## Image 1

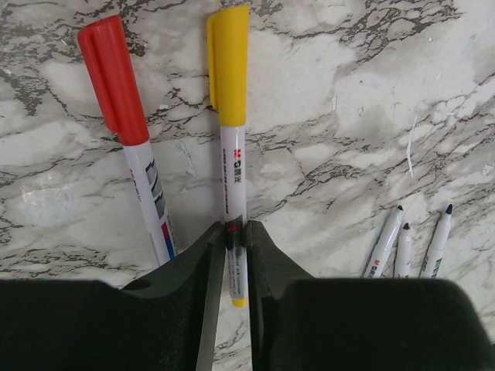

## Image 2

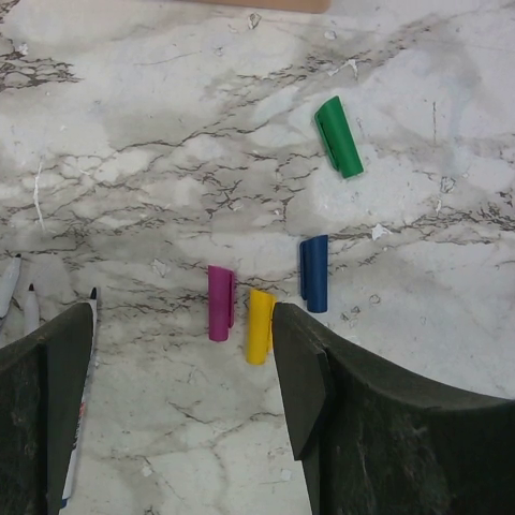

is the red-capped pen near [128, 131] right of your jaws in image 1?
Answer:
No.
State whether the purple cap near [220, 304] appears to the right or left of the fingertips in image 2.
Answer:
right
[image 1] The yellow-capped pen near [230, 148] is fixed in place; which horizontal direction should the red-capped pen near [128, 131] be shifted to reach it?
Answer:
right
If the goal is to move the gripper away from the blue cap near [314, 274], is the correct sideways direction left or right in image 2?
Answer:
left
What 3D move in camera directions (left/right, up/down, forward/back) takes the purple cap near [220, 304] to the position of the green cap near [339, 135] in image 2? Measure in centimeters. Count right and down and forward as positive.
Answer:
[6.1, -8.9, -1.3]
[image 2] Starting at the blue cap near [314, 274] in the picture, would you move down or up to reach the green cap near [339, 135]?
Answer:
up
